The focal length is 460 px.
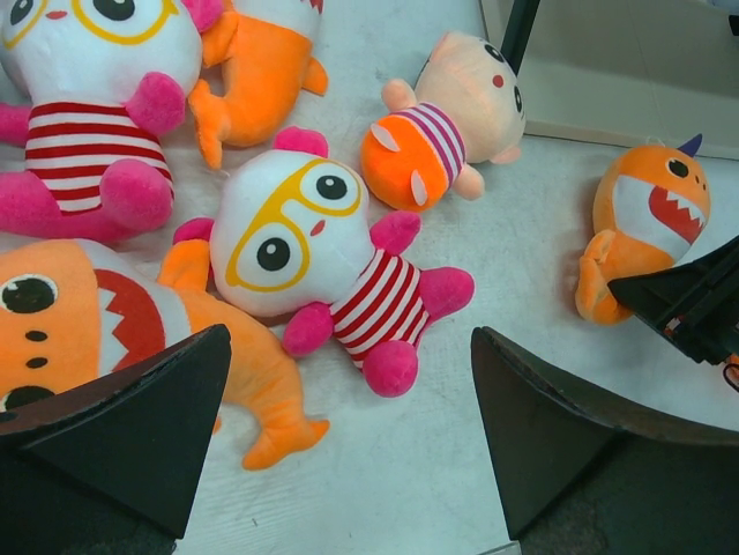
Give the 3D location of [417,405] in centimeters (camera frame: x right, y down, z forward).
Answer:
(4.2, 10.2, 37.9)

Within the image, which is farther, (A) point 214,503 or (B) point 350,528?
(B) point 350,528

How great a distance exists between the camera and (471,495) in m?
0.378

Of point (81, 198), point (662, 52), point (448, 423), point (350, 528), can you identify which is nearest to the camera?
point (81, 198)

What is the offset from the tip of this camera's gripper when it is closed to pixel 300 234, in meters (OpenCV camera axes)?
(-0.037, -0.047, 0.136)

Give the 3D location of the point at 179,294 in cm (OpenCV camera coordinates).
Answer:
(-11.3, 0.7, 27.4)

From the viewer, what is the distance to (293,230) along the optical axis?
0.285 meters

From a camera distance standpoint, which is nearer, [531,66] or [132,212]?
[132,212]

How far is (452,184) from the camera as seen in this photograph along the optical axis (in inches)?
15.31

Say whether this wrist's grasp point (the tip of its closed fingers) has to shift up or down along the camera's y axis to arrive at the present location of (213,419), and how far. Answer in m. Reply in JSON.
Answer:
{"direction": "down", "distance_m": 0.023}

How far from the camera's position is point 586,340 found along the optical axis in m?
0.463

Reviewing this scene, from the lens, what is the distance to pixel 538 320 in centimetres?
44.7

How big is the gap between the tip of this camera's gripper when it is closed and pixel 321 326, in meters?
0.160

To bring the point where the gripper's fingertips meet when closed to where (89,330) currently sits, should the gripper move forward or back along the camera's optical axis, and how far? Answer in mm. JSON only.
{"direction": "forward", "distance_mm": 74}

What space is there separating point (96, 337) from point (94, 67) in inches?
6.29

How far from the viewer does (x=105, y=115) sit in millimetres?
269

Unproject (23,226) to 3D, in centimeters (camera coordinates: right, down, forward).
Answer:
(-20.5, -3.4, 26.7)

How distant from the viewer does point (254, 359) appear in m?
0.288

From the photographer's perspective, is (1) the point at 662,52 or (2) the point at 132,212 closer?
(2) the point at 132,212

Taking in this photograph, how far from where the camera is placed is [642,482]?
0.057 m

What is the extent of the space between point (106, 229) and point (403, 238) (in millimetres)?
196

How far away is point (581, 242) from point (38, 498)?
0.519 m

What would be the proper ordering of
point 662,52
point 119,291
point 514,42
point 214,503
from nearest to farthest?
point 119,291
point 214,503
point 514,42
point 662,52

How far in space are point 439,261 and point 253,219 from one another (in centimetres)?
19.4

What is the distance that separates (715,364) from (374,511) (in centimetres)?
31.2

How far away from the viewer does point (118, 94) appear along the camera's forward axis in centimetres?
27.1

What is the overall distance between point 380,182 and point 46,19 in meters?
0.233
